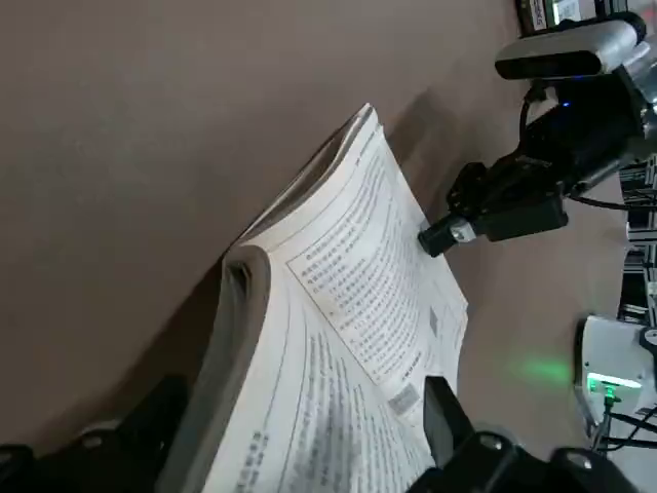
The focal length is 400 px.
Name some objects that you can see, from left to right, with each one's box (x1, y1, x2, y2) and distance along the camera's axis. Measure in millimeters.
white electronic device: [495, 14, 646, 79], 253 mm
white electronic device: [576, 316, 657, 425], 696 mm

